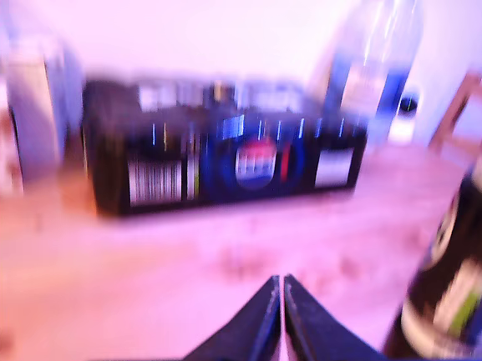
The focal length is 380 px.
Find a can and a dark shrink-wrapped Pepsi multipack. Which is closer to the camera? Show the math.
Can: at (466, 303), depth ≈ 21.1 cm
Dark shrink-wrapped Pepsi multipack: at (173, 143), depth ≈ 44.1 cm
Depths: 21.1 < 44.1
Answer: can
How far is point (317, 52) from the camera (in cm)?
76.7
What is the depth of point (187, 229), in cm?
48.1
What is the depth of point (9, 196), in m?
0.484
